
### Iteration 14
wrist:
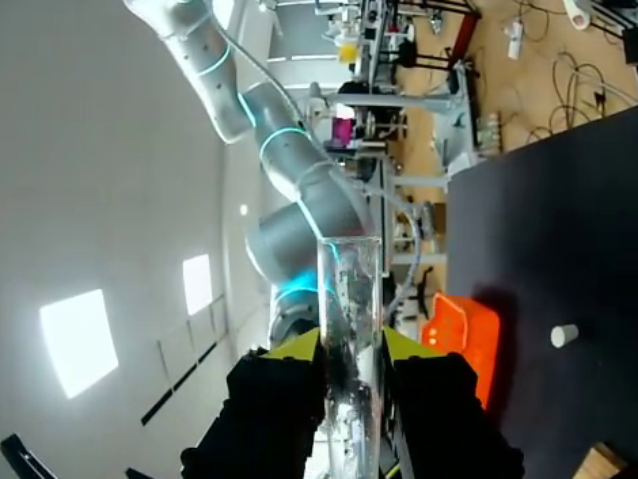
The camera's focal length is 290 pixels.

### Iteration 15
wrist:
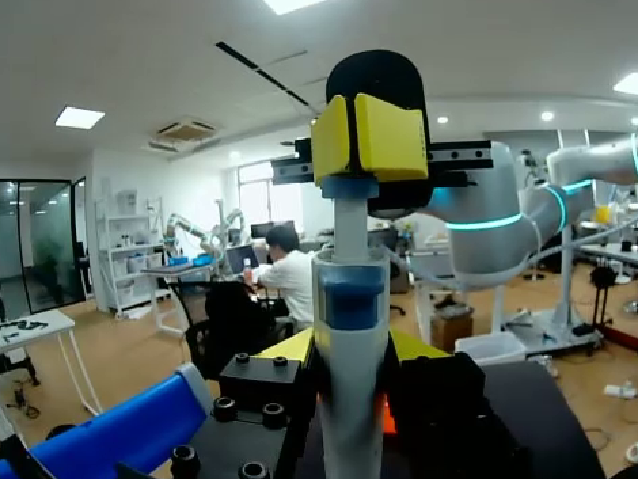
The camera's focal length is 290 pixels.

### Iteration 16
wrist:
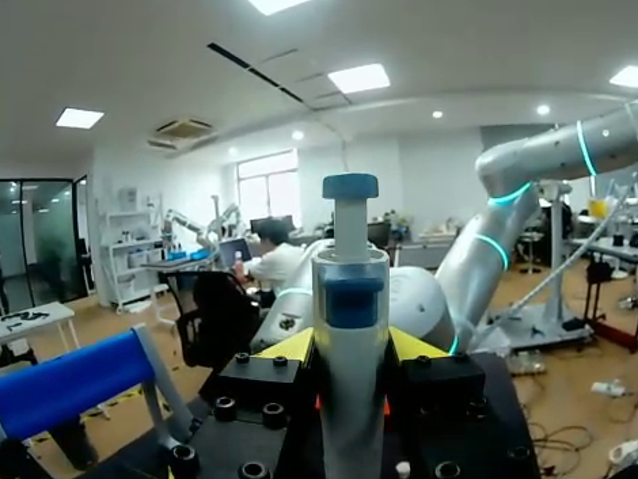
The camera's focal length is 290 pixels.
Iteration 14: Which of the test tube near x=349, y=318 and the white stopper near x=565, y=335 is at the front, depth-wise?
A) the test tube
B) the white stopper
A)
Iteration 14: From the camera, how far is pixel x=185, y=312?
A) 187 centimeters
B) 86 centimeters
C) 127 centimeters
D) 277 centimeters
D)
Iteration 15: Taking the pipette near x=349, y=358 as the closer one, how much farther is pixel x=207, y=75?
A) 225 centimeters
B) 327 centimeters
A)
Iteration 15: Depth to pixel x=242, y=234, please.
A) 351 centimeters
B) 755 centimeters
A)
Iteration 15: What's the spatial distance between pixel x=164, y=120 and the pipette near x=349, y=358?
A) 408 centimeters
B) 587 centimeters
A)
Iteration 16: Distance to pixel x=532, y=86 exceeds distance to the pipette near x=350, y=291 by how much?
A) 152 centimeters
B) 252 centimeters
B)
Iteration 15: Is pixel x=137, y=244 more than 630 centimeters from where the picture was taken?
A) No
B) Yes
A)
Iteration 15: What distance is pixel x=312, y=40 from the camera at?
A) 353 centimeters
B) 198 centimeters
B)
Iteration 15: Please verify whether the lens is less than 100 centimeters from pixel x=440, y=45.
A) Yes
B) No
B)
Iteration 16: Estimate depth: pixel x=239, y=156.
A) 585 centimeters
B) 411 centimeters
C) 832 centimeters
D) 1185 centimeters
A)
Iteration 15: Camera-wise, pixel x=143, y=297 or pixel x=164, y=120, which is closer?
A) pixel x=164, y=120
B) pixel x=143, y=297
A)
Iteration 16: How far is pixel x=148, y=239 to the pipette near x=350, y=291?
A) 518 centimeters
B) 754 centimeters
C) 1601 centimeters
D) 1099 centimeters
A)
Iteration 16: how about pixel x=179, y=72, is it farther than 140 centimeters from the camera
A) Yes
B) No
A)
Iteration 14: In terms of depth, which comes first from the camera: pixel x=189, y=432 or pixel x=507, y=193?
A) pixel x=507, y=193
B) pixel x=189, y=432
A)
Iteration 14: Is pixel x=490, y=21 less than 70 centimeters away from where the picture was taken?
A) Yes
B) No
B)
